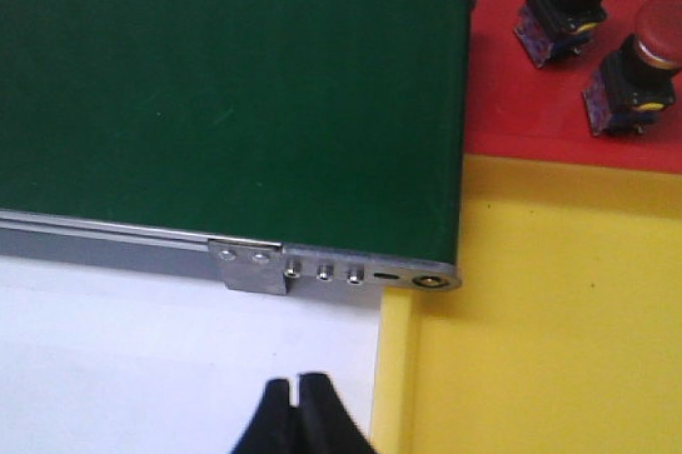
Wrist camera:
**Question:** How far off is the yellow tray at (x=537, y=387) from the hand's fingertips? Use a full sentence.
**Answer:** The Euclidean distance from the gripper fingertips to the yellow tray at (x=537, y=387) is 23.1 cm.

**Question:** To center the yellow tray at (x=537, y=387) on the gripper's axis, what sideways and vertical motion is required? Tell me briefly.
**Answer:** You'd move 11.9 cm to the right and 9.9 cm down.

